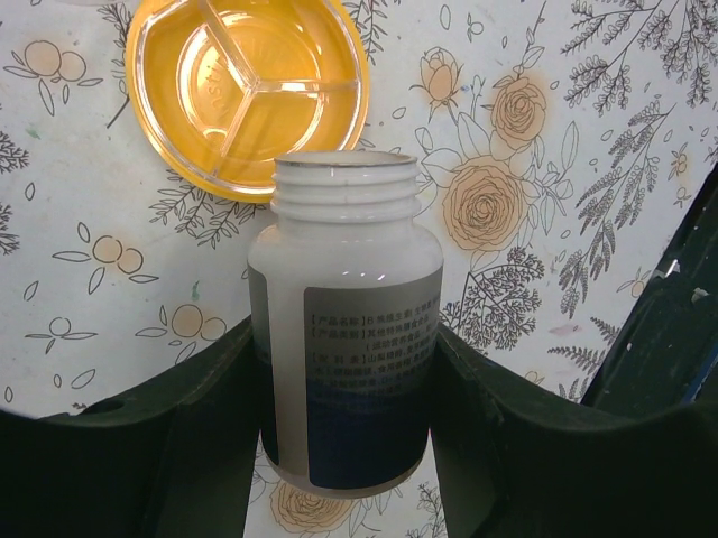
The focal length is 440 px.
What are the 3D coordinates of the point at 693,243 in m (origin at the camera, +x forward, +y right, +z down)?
(0.233, 0.184, -0.016)

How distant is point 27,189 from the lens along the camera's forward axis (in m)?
0.139

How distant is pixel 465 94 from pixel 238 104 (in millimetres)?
88

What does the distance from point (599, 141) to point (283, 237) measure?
0.552 ft

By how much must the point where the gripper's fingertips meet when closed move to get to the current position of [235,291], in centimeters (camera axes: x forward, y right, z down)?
(1.5, -4.2, -1.1)

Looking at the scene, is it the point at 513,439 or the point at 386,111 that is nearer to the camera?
the point at 513,439

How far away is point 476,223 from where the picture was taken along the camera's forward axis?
0.615 ft

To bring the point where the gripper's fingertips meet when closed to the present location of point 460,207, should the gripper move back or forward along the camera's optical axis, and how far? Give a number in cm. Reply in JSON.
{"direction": "forward", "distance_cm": 3.4}

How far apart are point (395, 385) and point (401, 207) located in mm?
41

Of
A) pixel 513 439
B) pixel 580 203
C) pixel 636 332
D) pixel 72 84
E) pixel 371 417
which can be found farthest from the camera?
pixel 636 332

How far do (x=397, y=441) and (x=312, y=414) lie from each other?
0.023 metres

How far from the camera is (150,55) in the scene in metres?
0.127

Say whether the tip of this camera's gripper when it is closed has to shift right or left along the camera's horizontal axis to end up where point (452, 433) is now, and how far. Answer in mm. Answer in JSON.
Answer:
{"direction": "right", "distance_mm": 25}

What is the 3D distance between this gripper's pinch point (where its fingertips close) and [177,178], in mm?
77

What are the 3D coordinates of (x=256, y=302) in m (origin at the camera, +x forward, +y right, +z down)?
(0.106, -0.023, 0.007)

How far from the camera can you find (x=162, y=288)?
0.514ft

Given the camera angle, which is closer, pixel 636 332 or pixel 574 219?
pixel 574 219

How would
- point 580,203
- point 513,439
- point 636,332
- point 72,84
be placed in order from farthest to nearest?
point 636,332 > point 580,203 > point 72,84 > point 513,439

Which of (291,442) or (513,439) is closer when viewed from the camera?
(513,439)

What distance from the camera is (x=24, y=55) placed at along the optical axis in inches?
5.15

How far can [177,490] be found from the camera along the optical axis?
0.235ft

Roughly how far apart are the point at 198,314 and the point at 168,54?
0.286 feet

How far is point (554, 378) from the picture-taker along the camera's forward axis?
0.220m

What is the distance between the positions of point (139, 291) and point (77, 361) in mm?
33

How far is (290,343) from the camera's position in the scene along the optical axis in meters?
0.101

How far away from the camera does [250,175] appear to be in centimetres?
14.7

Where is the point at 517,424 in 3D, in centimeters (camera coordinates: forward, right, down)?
(6.2, 2.4, 2.1)
